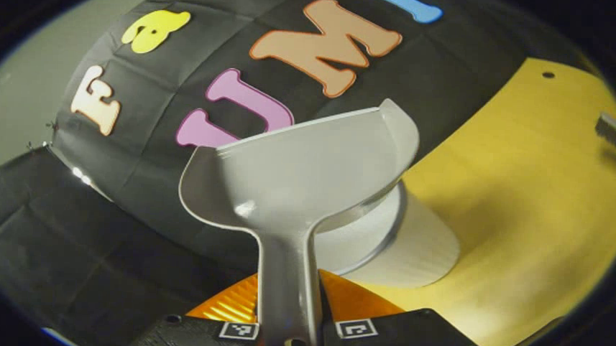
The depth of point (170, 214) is 64.2 centimetres.
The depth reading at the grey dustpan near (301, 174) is 19.3 centimetres.
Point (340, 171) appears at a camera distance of 18.6 centimetres.
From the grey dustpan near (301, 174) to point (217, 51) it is 45.9 centimetres.
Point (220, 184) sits 20.3 centimetres from the camera.
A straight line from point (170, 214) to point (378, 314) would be 74.5 centimetres long.
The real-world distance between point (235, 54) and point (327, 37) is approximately 21.6 centimetres.
